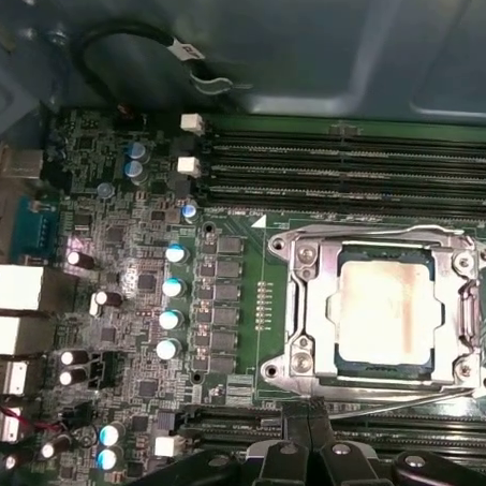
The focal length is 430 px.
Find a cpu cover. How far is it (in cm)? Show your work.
Location: (309, 303)
Edge pixels: (286, 312), (479, 312)
Apparent size = 479 - 286 = 193 px
Actual size ≈ 8.3 cm
Distance = focal length · actual size / apparent size = 430 · 8.3 / 193 = 18.5 cm
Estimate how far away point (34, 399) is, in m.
0.178
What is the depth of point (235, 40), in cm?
15.8
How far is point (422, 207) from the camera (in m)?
0.193
